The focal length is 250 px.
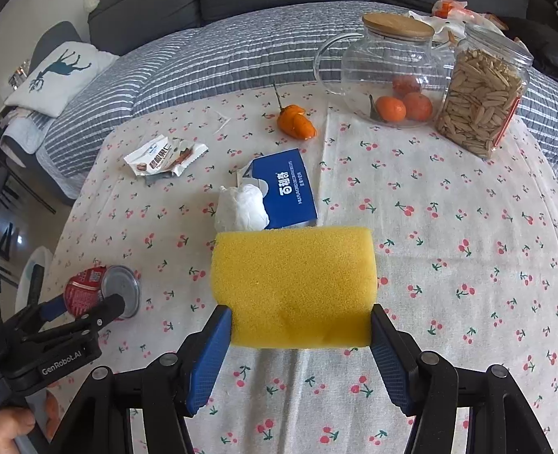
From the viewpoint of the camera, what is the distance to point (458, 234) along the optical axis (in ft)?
0.608

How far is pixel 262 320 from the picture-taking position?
0.112 metres

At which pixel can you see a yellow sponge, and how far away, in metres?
(294, 284), 0.112 metres

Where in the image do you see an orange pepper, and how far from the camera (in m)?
(296, 122), 0.262 m

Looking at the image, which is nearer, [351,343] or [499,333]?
[351,343]

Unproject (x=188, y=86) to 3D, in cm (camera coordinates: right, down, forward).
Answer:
(-17.0, -26.0, 39.5)

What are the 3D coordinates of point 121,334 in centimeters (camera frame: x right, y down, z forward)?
(-16.1, 10.3, 20.0)

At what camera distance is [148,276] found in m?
0.228

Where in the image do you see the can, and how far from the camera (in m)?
(88,288), 0.194 m

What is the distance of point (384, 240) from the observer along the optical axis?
0.196 m

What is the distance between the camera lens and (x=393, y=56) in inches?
8.23

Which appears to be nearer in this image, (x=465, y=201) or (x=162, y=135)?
(x=465, y=201)

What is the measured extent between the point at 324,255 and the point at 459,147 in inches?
9.97

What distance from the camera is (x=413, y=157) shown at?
9.34 inches

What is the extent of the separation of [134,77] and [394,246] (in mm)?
668

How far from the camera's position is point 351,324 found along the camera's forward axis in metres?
0.104

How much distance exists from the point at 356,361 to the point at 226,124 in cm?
31.7

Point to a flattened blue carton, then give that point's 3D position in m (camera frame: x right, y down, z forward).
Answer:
[286,186], at (0.006, -0.035, 0.216)

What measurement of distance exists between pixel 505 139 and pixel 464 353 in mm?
307

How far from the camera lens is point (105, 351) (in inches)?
7.58

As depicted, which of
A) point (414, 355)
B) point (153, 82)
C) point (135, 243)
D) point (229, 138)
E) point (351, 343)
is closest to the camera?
point (414, 355)
